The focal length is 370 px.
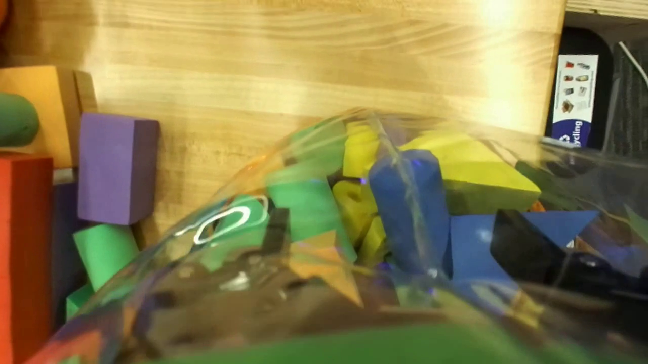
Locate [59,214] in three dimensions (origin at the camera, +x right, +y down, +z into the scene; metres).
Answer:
(-0.188, 0.023, 0.264)

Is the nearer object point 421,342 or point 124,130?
point 421,342

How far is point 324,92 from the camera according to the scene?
0.294 meters

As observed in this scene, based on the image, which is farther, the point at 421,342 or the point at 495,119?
the point at 495,119

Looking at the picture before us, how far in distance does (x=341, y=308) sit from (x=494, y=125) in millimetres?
263

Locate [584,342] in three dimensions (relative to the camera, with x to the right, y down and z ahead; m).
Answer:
(0.053, 0.033, 0.076)

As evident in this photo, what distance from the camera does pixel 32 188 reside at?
238mm

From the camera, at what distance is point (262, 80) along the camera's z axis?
0.293m

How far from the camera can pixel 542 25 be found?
0.943 feet

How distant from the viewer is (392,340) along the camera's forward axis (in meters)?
0.074

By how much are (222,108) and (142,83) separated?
0.065 meters

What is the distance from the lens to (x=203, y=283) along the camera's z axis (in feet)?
0.338

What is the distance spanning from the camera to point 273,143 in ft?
0.983

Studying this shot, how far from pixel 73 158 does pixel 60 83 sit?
0.054 meters

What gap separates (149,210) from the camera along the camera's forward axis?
29.7 cm

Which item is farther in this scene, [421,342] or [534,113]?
[534,113]

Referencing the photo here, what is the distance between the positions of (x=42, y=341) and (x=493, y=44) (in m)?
0.396

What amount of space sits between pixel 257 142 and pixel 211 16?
0.335 feet

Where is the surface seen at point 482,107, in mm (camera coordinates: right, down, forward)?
(126, -60, 297)

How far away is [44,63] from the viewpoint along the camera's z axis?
0.290 metres

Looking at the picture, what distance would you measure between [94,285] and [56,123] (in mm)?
122
